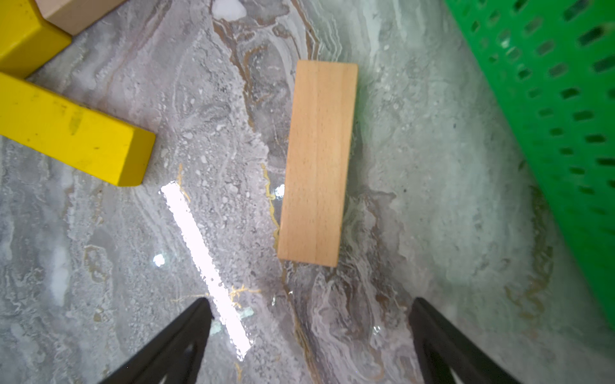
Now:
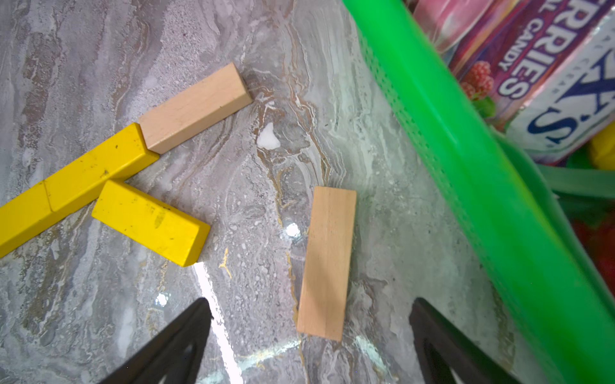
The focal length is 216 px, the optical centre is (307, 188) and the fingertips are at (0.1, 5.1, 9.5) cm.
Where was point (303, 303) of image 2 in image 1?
[285, 224]
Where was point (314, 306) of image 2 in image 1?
[300, 227]
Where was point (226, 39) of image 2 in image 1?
out of view
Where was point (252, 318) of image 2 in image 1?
[221, 249]
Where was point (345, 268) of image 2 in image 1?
[341, 173]
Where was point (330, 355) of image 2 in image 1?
[323, 287]
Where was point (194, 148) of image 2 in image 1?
[121, 26]
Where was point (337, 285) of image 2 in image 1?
[330, 197]
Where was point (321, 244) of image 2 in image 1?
[308, 142]
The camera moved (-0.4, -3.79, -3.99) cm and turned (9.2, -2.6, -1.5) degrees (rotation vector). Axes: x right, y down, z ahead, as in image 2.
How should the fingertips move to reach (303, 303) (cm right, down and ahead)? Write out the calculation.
Match in image 1: (285, 224)
Lens distortion: small, but non-square pixels can throw off triangulation
Depth by eye: about 13.9 cm
Right of the camera: about -0.2 cm
Down from the camera: about 6.9 cm
Offset = (right, down, depth) - fingertips = (-0.2, 6.9, 13.9) - (0.1, 5.1, 9.5) = (-0.3, 1.8, 4.4) cm
Would the fingertips close on that exact spot? no
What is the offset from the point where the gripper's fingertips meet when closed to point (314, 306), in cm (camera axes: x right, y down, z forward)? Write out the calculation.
Match in image 1: (300, 227)
Lens distortion: small, but non-square pixels can throw off triangulation
Depth by eye: about 13.8 cm
Right of the camera: about 0.5 cm
Down from the camera: about 7.1 cm
Offset = (right, down, depth) - fingertips = (0.5, 7.1, 13.8) - (0.1, 5.1, 9.5) = (0.4, 2.0, 4.3) cm
Would the fingertips close on that exact spot? no
